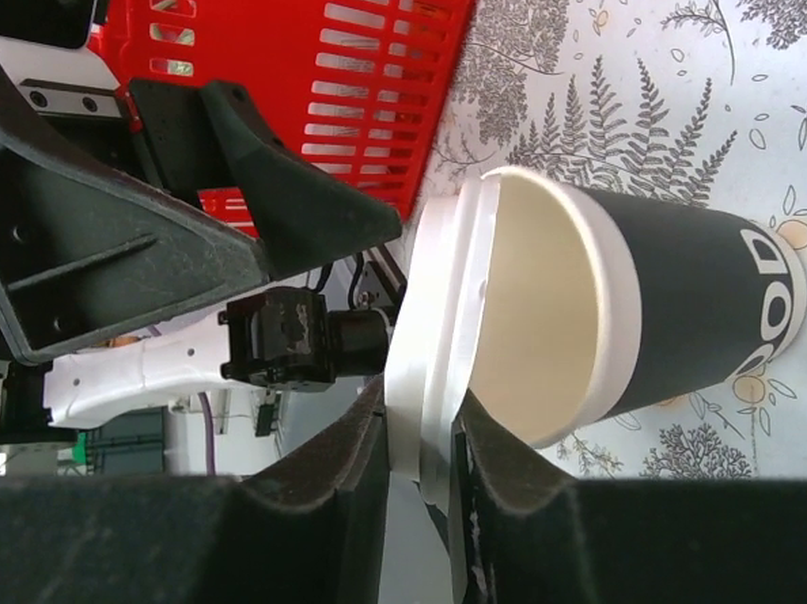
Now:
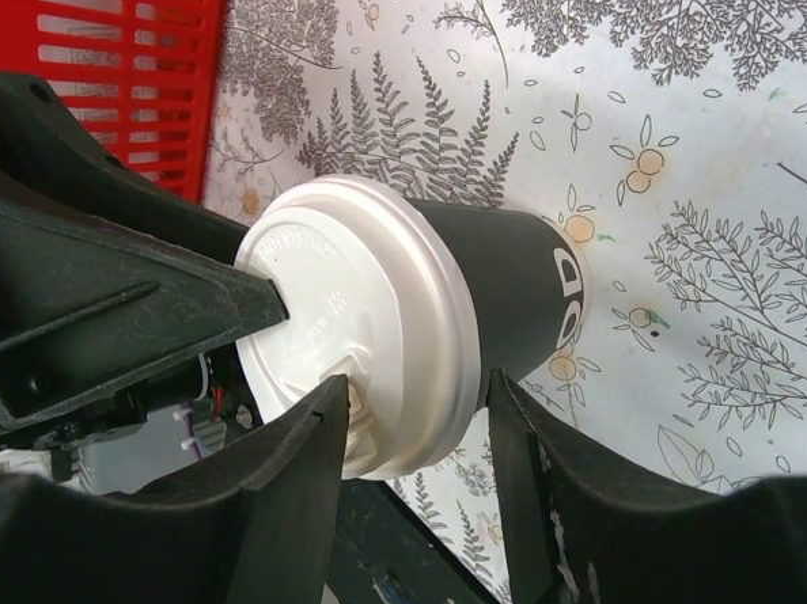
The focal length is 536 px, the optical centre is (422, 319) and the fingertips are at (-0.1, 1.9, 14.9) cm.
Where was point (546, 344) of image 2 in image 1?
[732, 358]
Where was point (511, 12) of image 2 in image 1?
[749, 5]
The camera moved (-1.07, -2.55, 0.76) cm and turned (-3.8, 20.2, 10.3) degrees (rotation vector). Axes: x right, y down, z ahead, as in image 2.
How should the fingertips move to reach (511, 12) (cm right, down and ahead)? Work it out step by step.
Match in image 1: (749, 5)
Lens distortion: small
With the camera's turn undone = (749, 5) rotated by (3.8, -20.2, -10.3) degrees = (480, -37)
Disparity in y = -37 − 12 = -49 px
Pixels from centre = -37 − 319 = -356 px
Depth = (focal length × move down − pixels from centre × move ahead) ÷ disparity = (536 × (-2.55) − (-356) × 0.76) ÷ (-49) = (-1366.8 − (-270.56)) ÷ (-49) = -1096.24 ÷ (-49) = 22.4 cm
Right of the camera ≈ 3.7 cm
Down from the camera ≈ -13.0 cm
From the fingertips = (right, down, depth) − fingertips = (3.7, -13.0, 22.4) − (-0.1, 1.9, 14.9) = (3.8, -14.9, 7.5) cm
Between the fingers? no
